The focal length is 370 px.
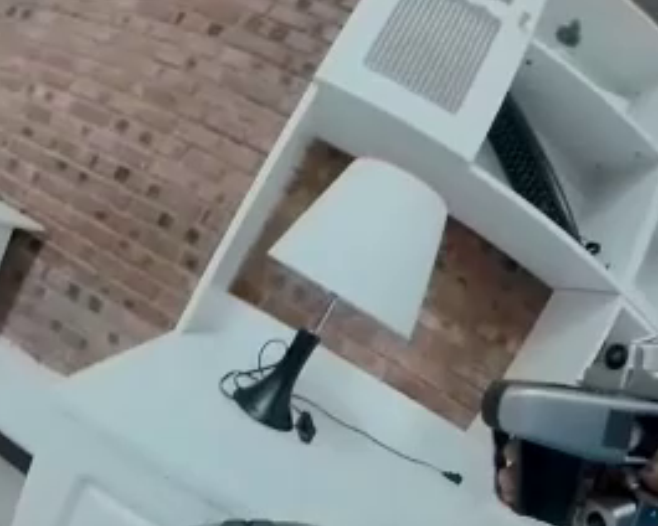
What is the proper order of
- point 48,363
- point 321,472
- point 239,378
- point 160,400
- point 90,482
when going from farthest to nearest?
point 48,363 > point 239,378 > point 321,472 > point 160,400 > point 90,482

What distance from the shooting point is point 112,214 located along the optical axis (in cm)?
91.9

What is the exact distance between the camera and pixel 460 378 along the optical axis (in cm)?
96.6

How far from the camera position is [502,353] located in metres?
0.978

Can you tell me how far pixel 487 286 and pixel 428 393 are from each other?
31.6cm

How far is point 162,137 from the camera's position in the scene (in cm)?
93.7

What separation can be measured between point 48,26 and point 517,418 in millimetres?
1464

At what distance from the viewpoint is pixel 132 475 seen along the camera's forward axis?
26.0 cm

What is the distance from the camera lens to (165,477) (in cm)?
26.3

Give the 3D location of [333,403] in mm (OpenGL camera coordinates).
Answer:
(17, -280, -726)

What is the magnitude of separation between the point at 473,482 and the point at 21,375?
4.194 feet

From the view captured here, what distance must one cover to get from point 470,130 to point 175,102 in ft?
2.390

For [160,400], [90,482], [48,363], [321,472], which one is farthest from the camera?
[48,363]

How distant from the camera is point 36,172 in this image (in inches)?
35.49

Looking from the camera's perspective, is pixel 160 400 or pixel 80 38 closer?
pixel 160 400

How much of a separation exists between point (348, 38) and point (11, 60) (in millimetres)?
1076

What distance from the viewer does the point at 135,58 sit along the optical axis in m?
0.937

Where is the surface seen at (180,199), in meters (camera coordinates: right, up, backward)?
(-0.378, 0.176, -0.936)

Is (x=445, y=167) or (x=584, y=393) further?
(x=445, y=167)

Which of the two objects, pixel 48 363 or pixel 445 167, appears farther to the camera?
pixel 48 363

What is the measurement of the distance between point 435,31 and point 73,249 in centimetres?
100.1

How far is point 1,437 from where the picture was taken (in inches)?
32.22

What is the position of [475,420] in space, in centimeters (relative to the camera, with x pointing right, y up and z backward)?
(41.3, -40.9, -95.8)
